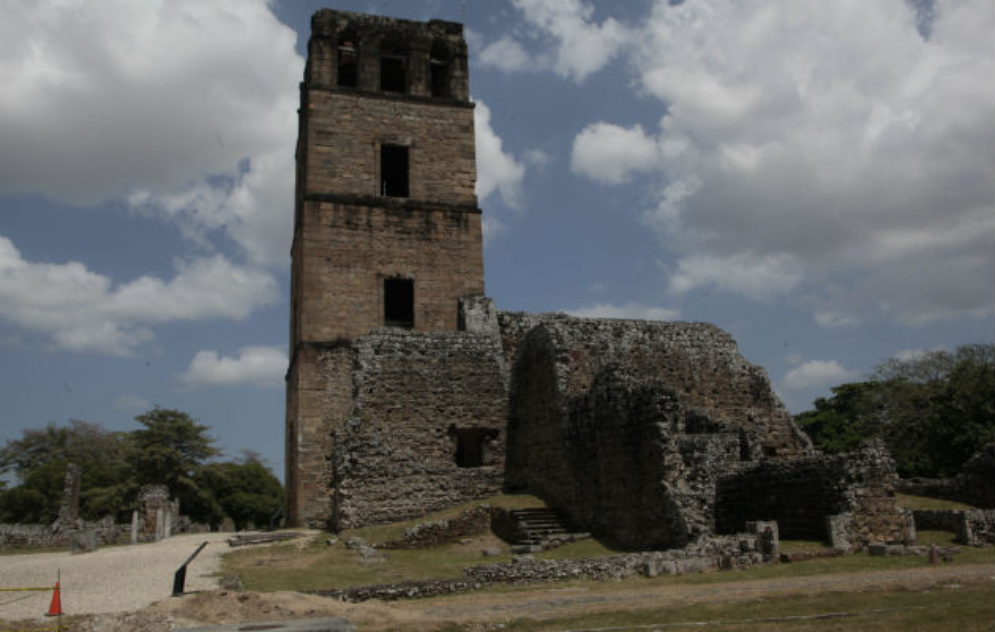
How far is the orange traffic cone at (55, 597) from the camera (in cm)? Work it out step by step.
Edges: (60, 582), (52, 616)
True size ≈ 35.4 cm
Size in pixels = √((60 - 52)² + (616 - 582)²) = 35 px
Focal length ≈ 790 px
Distance = focal length × true size / size in pixels = 790 × 35.4 / 35 = 799.0 cm
